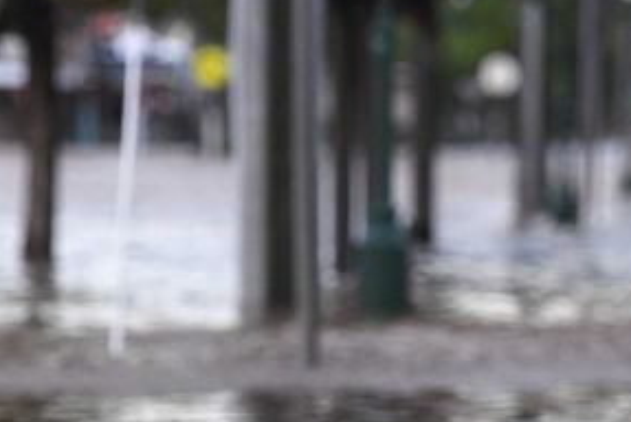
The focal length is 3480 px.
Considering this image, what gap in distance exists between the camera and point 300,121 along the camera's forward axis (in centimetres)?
1763

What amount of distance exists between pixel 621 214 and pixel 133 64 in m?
28.5

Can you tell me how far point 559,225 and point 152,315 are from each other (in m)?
17.9

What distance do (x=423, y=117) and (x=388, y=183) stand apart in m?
11.5

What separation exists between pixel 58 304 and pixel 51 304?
44 mm

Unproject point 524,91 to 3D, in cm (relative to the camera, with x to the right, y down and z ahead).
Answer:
(246, -141, 4101)

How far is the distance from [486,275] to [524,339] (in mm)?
7917

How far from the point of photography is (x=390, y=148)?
76.3 feet

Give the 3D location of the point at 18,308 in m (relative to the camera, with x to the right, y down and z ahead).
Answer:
(-1.88, 0.62, 22.06)

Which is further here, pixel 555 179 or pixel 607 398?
pixel 555 179

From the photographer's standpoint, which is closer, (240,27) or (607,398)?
(607,398)

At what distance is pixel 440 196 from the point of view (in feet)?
171

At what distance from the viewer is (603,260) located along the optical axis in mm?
30502

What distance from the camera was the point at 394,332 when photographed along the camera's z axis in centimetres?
1975

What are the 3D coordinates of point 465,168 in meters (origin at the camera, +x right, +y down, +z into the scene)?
(3.19, -0.92, 74.22)

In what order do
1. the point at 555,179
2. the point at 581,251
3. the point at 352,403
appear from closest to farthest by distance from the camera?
the point at 352,403 → the point at 581,251 → the point at 555,179

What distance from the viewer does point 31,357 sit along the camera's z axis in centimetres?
1785

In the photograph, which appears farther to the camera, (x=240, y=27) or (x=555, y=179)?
(x=555, y=179)

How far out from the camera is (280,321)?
20.5 meters

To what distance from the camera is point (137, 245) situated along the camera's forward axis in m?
32.9

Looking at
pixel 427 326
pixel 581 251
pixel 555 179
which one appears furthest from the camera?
pixel 555 179

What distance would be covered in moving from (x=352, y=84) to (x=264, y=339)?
10.1 metres

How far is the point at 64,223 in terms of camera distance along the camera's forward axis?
127 ft
